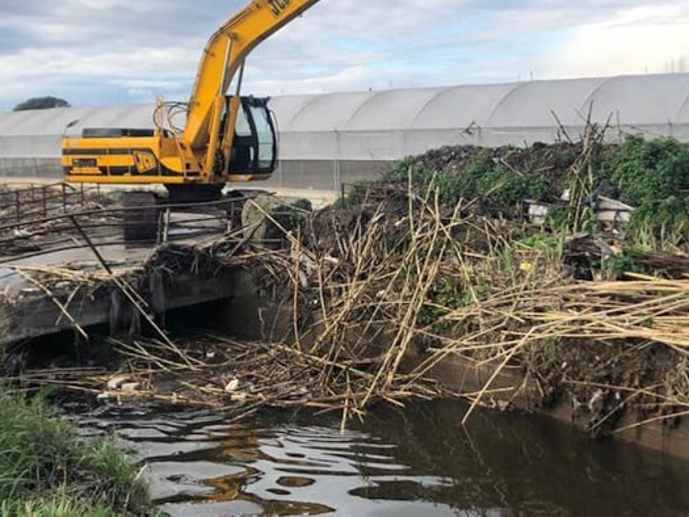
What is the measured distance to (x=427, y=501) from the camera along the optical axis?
23.5ft

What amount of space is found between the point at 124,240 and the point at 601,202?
8.54m

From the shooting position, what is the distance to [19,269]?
11.7 metres

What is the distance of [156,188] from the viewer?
1982 centimetres

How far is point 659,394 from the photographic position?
821 centimetres

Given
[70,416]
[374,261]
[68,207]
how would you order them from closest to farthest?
[70,416]
[374,261]
[68,207]

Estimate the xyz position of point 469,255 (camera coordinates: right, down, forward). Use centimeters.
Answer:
(162, -4, 1074)

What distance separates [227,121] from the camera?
15752 mm

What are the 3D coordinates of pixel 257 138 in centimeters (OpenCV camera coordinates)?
(-173, -239, 1634)

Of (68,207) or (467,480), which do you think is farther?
(68,207)

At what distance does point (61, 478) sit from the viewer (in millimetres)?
5577

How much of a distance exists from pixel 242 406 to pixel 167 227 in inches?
184

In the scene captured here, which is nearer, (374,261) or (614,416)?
(614,416)

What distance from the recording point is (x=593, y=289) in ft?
28.7

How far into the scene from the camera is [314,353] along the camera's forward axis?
10727mm

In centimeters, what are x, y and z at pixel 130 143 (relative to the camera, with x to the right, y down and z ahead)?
(-431, -231, 1642)

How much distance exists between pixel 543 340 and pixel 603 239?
210cm

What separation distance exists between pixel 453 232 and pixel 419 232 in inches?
30.1

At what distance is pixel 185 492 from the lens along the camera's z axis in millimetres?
7105

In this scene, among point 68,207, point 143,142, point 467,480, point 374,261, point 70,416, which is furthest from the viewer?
point 68,207

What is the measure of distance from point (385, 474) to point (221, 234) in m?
8.23

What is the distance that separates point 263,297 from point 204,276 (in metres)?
1.02
